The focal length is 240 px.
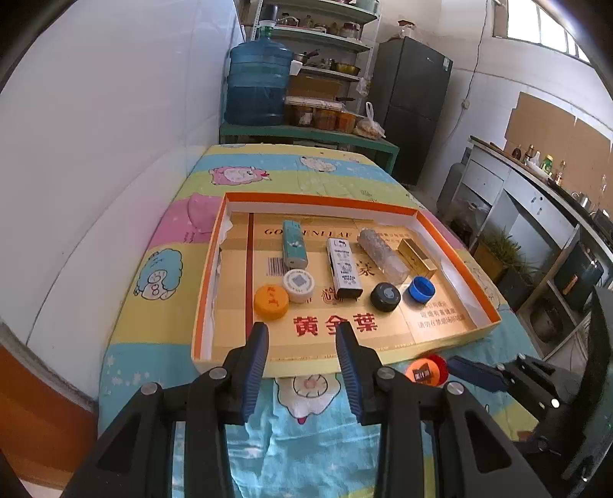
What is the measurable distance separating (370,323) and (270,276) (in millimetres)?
104

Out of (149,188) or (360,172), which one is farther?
(360,172)

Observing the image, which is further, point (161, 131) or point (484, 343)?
point (161, 131)

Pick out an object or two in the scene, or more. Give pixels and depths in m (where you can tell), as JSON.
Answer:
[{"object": "dark fridge", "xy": [412, 104], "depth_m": 1.499}, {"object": "shallow orange-rimmed cardboard tray", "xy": [322, 201], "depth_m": 0.317}, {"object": "gold box", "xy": [417, 258], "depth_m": 0.268}, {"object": "blue water jug", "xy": [259, 82]}, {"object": "counter", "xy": [536, 192]}, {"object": "teal box", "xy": [294, 249], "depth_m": 0.238}]

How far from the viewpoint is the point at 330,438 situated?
0.421 ft

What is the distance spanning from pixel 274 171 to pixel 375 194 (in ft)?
0.695

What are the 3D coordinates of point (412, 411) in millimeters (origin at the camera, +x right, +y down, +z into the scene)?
(33, 44, 56)

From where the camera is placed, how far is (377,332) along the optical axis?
20.0 centimetres

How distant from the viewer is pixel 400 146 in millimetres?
1797

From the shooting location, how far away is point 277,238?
274 millimetres

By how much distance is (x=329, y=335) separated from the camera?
19.1 cm

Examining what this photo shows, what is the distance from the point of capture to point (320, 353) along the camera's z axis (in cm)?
17.8

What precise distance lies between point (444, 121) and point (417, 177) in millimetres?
689

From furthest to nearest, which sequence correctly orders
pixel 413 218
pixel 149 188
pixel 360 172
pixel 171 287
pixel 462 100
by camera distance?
pixel 462 100
pixel 360 172
pixel 413 218
pixel 149 188
pixel 171 287

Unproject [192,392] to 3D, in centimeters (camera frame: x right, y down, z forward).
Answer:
(-3.7, 4.2, 6.4)

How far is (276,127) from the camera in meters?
0.829

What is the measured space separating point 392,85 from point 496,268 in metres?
1.576

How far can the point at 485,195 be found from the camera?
1028 millimetres
